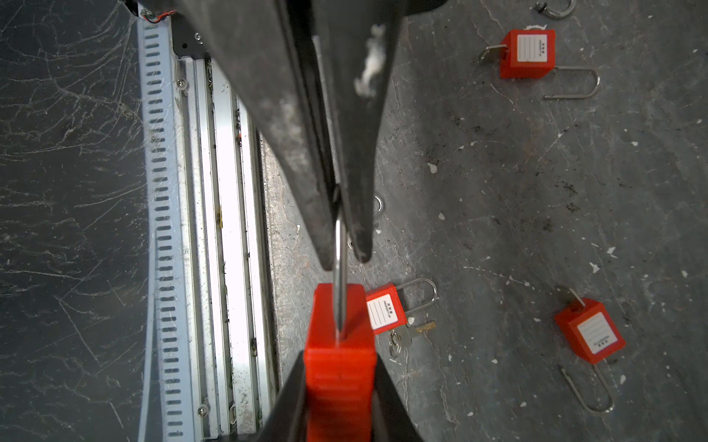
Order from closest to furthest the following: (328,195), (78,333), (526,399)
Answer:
(328,195) < (526,399) < (78,333)

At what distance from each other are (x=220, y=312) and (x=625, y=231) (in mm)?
451

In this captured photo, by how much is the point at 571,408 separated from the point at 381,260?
247 millimetres

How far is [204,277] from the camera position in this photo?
0.937 ft

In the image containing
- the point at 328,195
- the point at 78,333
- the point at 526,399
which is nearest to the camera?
the point at 328,195

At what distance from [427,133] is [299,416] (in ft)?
0.92

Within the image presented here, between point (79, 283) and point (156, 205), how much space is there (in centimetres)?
12.6

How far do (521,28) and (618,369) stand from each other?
362 mm

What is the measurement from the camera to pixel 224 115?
0.965 ft

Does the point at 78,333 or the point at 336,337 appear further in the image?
the point at 78,333

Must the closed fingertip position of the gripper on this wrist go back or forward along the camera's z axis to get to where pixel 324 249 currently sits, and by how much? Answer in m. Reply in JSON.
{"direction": "back", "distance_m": 0.024}

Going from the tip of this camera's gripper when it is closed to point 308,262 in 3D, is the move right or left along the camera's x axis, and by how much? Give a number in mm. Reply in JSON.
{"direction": "left", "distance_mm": 32}

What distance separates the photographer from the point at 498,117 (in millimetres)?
278

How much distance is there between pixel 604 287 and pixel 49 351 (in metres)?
0.63

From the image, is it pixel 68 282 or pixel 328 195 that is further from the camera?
pixel 68 282

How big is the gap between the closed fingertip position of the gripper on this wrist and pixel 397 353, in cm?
20.9

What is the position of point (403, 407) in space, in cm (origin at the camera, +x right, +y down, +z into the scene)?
(1.7, 4.6, 6.6)

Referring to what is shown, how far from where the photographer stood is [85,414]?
28.6cm

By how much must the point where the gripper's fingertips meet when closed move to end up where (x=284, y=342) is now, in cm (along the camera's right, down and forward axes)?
(-6.0, 7.8, 18.6)

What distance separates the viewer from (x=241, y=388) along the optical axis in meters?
0.28

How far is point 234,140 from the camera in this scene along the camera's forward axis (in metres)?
0.29

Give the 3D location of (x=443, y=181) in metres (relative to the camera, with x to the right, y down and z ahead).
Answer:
(0.118, -0.042, 0.278)

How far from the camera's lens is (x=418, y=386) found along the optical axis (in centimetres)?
27.2

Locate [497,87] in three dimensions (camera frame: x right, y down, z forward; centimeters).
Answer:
(17.9, -14.1, 27.9)

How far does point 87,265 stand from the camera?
0.29m

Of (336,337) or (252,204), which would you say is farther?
(252,204)

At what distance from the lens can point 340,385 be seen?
0.240ft
